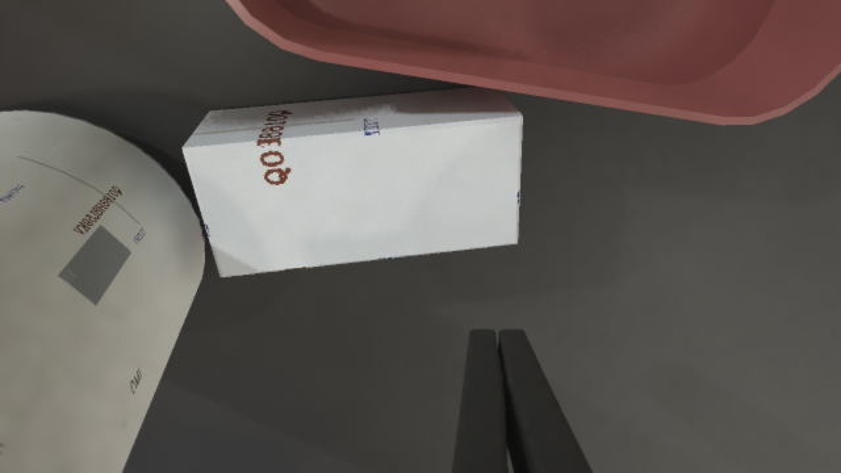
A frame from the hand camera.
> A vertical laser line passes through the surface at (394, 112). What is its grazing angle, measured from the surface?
About 0°.
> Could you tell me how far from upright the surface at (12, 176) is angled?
About 0°.
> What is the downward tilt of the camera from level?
About 59°.
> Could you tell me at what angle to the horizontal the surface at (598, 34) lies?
About 0°.
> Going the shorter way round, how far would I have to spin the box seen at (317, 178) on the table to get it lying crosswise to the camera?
About 3°.
